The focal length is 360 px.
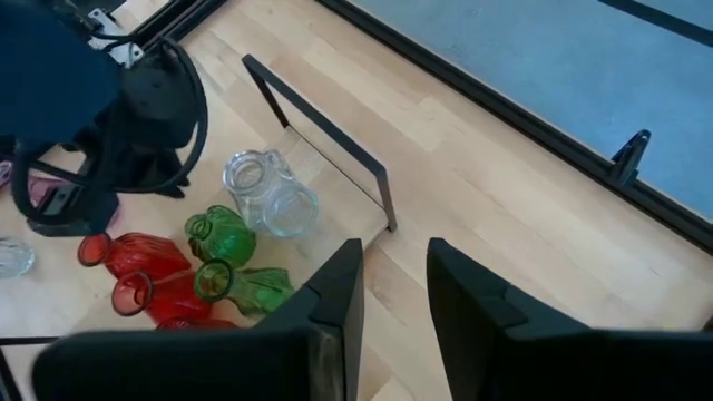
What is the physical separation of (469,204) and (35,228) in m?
0.424

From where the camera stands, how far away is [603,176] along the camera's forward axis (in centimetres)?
42.7

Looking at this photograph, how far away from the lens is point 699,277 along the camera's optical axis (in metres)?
0.381

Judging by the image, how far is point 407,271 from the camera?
0.442 metres

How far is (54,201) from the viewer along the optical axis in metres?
0.249

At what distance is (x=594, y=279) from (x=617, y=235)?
0.197 ft

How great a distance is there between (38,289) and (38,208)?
1.281 ft

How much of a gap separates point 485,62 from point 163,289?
1526mm

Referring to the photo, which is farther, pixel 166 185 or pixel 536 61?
pixel 536 61

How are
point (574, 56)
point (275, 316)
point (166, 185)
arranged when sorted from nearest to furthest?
point (275, 316) < point (166, 185) < point (574, 56)

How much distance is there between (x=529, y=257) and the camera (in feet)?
1.379

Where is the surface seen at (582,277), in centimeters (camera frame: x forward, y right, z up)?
(40.2, 25.6, -8.9)

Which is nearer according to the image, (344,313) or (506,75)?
(344,313)

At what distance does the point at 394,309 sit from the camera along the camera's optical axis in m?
0.428

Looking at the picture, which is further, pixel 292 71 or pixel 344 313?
pixel 292 71

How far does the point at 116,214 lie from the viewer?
0.549 metres

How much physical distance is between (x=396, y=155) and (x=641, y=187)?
290mm

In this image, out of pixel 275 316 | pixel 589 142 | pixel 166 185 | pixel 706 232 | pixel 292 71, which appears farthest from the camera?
pixel 589 142

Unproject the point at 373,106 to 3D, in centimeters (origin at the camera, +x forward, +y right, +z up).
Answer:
(53.7, 2.8, 13.8)

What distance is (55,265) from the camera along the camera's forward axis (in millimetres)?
535

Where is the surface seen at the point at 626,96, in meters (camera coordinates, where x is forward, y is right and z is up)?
(1.342, 1.024, 0.386)

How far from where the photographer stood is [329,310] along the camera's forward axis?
66 mm

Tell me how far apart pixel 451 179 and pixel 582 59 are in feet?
4.420
